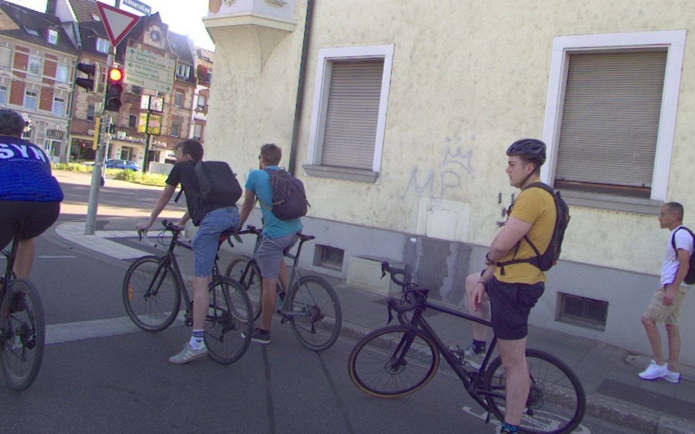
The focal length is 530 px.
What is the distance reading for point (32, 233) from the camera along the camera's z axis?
3765 mm

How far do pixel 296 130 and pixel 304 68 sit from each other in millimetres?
1025

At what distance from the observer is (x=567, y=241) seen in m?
3.11

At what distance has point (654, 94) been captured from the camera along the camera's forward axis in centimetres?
591

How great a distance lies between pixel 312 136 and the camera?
8.98 meters

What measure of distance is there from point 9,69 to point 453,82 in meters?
58.0

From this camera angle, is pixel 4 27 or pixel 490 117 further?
pixel 4 27

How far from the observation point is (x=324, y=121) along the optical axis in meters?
8.97

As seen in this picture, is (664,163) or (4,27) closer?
(664,163)

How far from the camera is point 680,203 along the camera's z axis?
18.3 ft

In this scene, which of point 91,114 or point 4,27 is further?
point 91,114

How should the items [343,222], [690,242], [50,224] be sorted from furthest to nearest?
1. [343,222]
2. [690,242]
3. [50,224]

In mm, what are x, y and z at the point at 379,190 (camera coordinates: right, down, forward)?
(510, -404, 8121)

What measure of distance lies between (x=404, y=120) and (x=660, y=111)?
3.50 meters

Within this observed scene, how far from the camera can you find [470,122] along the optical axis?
721 centimetres

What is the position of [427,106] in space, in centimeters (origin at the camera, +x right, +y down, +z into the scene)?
(119, -157, 763)

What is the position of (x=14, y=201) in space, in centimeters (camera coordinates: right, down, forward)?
(-207, -10, 358)

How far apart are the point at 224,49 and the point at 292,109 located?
79.6 inches

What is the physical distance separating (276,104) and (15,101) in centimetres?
5447

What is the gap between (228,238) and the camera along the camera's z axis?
4.63 m

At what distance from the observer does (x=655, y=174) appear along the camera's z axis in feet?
19.1

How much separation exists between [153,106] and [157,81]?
2522cm

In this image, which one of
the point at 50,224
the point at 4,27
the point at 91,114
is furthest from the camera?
the point at 91,114
